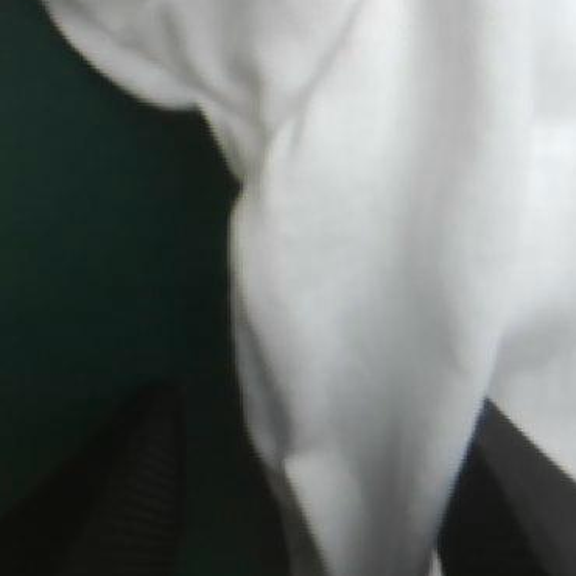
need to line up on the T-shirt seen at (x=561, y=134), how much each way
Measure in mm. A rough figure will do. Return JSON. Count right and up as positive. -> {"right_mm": 34, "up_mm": 47}
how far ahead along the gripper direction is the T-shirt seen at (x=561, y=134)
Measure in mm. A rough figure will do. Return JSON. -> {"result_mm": 5}
